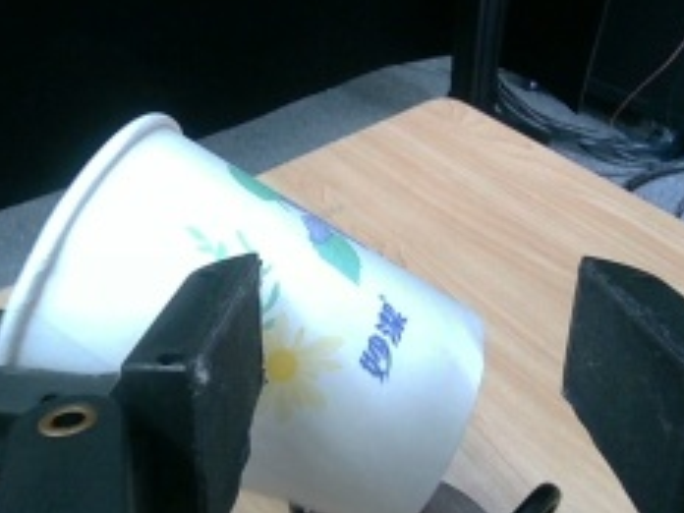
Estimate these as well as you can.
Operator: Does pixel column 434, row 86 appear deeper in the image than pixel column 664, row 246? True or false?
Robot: True
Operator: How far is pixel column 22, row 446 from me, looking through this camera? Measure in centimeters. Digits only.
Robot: 6.3
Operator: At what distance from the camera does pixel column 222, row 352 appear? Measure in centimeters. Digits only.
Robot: 7.5
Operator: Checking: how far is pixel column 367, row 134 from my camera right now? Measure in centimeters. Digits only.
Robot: 58.6
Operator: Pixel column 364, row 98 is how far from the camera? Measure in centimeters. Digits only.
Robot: 164.4
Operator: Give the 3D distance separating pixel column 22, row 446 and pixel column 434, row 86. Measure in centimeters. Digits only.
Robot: 170.2
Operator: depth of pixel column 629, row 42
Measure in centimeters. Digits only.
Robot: 135.5
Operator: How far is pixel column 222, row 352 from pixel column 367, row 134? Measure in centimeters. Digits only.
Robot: 52.7
